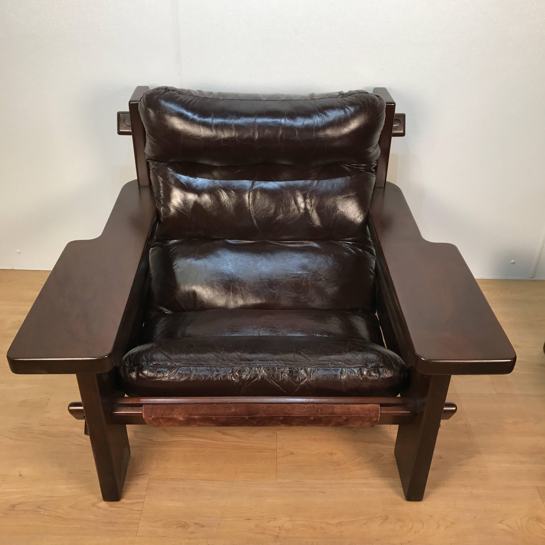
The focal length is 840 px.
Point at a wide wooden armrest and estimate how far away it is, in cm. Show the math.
Position in the image: (89, 296)
Edge pixels: (42, 371), (151, 193)
Size in the image = √((151 − 42)² + (371 − 193)²) = 209 px
True size ≈ 43.0 cm
Distance = focal length × true size / size in the image = 840 × 43.0 / 209 = 172.8 cm
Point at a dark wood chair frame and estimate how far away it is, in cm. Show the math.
Position in the image: (114, 323)
Edge pixels: (23, 327), (503, 334)
Size in the image = √((503 − 23)² + (334 − 327)²) = 480 px
True size ≈ 100.8 cm
Distance = focal length × true size / size in the image = 840 × 100.8 / 480 = 176.4 cm
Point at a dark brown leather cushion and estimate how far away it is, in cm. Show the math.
Position in the image: (261, 247)
Edge pixels: (261, 96), (263, 395)
Size in the image = √((263 − 261)² + (395 − 96)²) = 299 px
True size ≈ 71.4 cm
Distance = focal length × true size / size in the image = 840 × 71.4 / 299 = 200.6 cm
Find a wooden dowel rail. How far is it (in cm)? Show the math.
Position in the image: (261, 405)
Edge pixels: (68, 408), (455, 405)
Size in the image = √((455 − 68)² + (408 − 405)²) = 387 px
True size ≈ 80.9 cm
Distance = focal length × true size / size in the image = 840 × 80.9 / 387 = 175.6 cm
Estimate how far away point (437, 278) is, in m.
1.794
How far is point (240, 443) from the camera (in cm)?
204.3
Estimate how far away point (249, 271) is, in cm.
203.8
